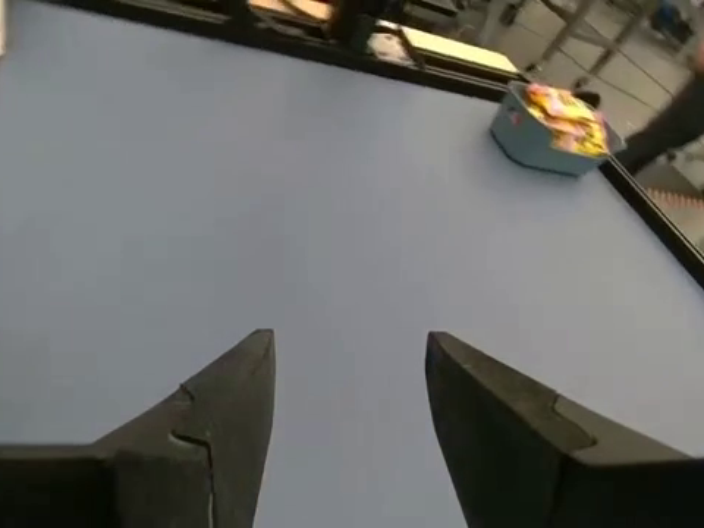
(1) What's the length of the vector from the spot at 266,181 to the spot at 566,185 (cm)? Number only.
Solution: 41.1
(2) Report the point-to-point distance between the spot at 122,379 and the spot at 681,464. In cm, please. Number only.
Solution: 25.2
(3) I'd like the distance from the camera to the spot at 461,77. In cm, please. Number only.
Solution: 67.5
(4) Which sits in front relative to the camera, the spot at 157,341 or the spot at 452,217?
Solution: spot at 157,341
(5) Which is more close to camera, the spot at 122,379 or the spot at 266,181?
Solution: spot at 122,379
(6) Judging by depth only, is the spot at 681,464 nearer to the viewer than the spot at 566,185? (Y/N)
Solution: Y.
